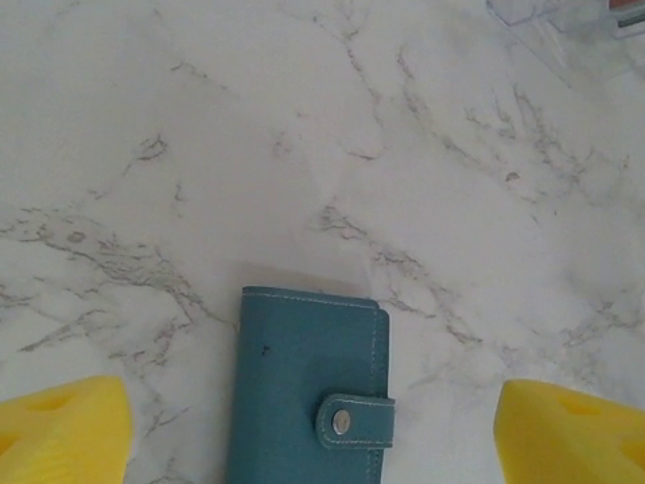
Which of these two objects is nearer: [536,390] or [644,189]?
[536,390]

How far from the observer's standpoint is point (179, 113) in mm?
210

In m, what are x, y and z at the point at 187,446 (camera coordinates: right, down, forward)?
(-0.051, 0.077, 0.197)

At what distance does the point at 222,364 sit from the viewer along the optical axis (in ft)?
0.686

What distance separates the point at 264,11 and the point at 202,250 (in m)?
0.115

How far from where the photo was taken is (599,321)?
37.2 cm

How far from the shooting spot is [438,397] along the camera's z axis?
27.5 centimetres

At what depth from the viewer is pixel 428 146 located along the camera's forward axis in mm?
292

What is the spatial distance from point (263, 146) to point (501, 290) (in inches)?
6.73

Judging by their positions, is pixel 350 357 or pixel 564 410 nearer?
pixel 564 410

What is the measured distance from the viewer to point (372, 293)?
257mm

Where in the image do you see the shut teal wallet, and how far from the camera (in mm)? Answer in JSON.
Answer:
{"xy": [307, 426], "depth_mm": 208}

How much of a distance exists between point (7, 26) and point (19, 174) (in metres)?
0.052

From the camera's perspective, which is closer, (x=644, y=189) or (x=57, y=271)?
(x=57, y=271)

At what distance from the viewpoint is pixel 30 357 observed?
0.559 ft

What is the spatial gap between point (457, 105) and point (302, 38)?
10.8cm

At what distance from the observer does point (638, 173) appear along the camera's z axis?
43.2 cm

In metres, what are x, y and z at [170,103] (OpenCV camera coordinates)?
(-0.061, -0.055, 0.208)
